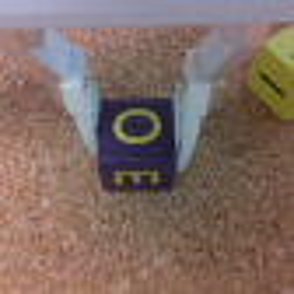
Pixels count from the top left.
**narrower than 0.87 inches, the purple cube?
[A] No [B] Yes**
A

